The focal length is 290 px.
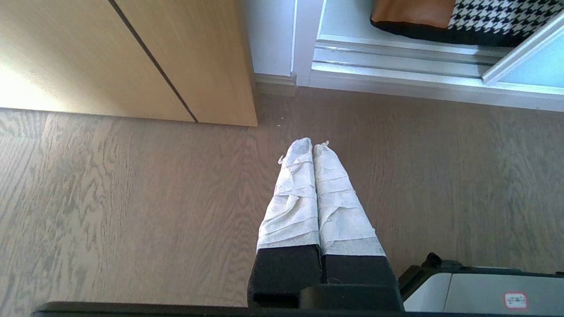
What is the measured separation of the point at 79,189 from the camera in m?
0.707

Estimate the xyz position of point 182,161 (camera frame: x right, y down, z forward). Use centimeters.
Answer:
(-25.5, 0.0, 73.2)

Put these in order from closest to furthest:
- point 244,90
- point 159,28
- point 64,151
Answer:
point 159,28, point 244,90, point 64,151

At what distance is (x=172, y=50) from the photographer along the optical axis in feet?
1.483

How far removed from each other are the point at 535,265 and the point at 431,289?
1.549 ft

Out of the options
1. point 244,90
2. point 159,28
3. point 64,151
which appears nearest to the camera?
point 159,28

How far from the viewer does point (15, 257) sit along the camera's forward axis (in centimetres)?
66.5

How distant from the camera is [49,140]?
734 millimetres

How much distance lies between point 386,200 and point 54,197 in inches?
32.29

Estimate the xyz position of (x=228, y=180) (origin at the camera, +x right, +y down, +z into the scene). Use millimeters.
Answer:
(-135, 46, 723)

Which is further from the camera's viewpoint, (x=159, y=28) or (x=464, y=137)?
(x=464, y=137)

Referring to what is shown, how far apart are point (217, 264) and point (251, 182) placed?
0.209 meters

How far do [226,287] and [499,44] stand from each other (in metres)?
0.857

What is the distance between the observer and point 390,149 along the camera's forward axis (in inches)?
29.76

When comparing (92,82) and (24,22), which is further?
(92,82)

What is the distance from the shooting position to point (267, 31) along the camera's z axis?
1.880 ft

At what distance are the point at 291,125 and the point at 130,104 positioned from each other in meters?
0.390

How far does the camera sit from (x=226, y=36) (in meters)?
0.412

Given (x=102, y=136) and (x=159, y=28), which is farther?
(x=102, y=136)

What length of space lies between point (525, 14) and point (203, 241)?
34.99 inches

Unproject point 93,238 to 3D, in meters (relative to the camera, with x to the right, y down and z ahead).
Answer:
(-0.449, 0.183, 0.679)

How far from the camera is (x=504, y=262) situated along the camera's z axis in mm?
688

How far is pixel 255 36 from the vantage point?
590 mm
